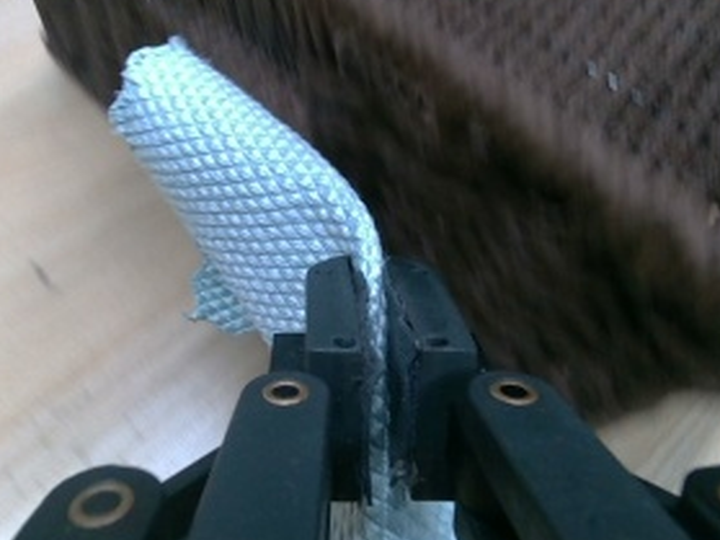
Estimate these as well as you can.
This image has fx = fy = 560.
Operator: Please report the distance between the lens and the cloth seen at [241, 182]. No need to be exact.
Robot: About 11 centimetres.
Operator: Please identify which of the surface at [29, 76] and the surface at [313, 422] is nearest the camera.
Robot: The surface at [313, 422].
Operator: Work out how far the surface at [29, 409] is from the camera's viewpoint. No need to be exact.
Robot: About 16 centimetres.
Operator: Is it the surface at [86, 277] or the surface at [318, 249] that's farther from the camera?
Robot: The surface at [86, 277].
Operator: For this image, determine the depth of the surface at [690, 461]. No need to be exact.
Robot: About 19 centimetres.
